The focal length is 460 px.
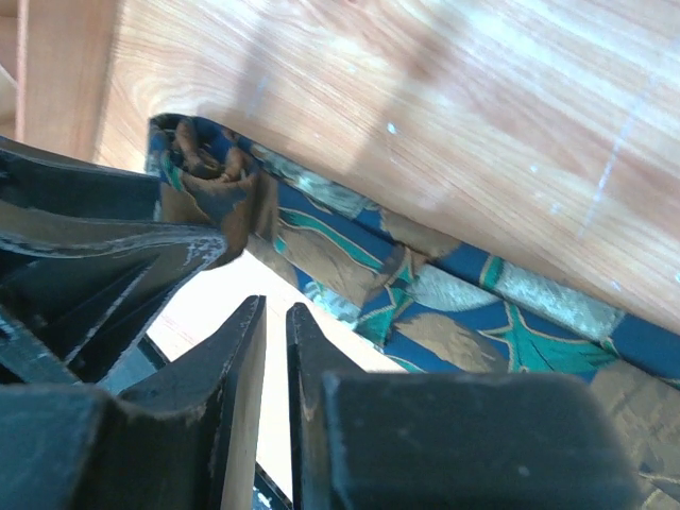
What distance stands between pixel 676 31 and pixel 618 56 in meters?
0.013

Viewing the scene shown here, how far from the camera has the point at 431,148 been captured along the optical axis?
0.173 metres

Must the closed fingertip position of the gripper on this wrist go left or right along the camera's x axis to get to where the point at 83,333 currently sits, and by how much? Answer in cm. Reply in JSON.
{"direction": "left", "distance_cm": 6.2}

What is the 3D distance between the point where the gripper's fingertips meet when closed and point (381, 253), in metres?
0.055

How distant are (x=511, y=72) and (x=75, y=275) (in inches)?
5.96

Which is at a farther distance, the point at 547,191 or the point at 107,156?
the point at 107,156

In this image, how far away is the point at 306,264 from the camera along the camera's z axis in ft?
0.673

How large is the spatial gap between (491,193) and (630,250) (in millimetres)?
45

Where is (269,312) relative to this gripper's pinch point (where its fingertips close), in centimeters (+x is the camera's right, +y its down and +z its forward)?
(-1.8, 1.5, 10.4)

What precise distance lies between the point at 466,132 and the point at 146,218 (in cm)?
13.9

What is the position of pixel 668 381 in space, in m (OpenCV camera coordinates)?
(0.102, 0.040, 0.152)

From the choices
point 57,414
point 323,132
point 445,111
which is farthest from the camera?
point 323,132

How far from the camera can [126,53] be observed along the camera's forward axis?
24.9 centimetres

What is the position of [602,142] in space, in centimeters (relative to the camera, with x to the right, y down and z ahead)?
(7.8, -3.4, 14.5)

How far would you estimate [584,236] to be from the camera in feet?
0.510

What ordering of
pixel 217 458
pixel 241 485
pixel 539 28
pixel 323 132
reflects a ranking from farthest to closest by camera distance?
pixel 323 132
pixel 539 28
pixel 241 485
pixel 217 458

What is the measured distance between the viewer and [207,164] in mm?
193

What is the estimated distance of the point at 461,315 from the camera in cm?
17.3

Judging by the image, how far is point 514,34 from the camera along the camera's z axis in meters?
0.148

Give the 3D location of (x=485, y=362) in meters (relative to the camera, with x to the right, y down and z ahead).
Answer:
(0.053, 0.040, 0.173)

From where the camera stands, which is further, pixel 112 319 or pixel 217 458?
pixel 112 319

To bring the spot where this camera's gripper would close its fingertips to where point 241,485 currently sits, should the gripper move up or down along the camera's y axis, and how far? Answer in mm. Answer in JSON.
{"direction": "down", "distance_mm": 33}

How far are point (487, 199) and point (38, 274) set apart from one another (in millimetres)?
147

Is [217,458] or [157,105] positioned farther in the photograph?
[157,105]

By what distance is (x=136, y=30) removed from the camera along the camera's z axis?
24.0 cm

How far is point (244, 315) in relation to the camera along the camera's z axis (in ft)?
0.399

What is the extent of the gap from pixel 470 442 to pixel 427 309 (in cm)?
14.8
